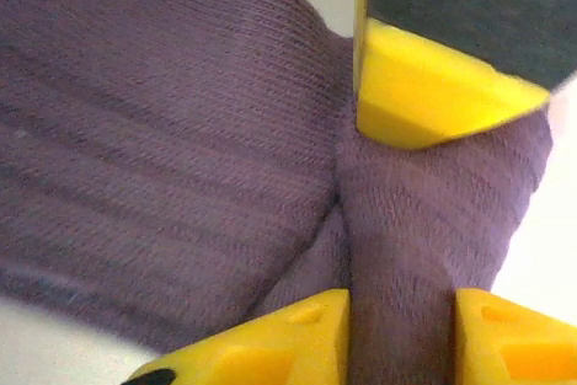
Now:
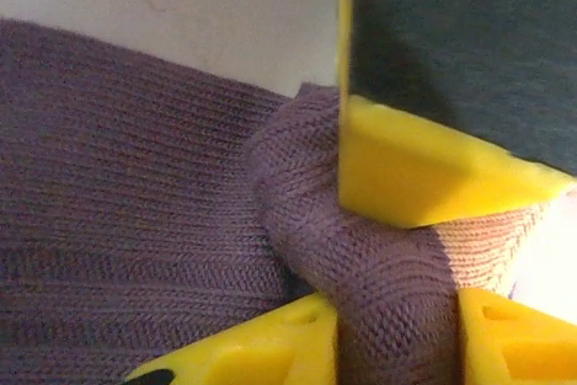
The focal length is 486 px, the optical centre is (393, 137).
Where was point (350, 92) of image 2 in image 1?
moved
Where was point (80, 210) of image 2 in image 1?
out of view
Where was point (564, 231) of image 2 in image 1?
hidden
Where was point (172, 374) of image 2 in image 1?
on the gripper
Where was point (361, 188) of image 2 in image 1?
moved
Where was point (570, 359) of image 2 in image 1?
on the gripper
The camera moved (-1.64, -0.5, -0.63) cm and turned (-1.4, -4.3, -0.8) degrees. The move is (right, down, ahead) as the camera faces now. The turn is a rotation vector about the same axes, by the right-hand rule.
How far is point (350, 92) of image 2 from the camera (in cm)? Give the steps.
In image 1: it moved, so can't triangulate
Depth ≈ 6.2 cm
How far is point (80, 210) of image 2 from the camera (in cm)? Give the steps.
In image 1: out of view, so can't triangulate
Depth ≈ 9.3 cm
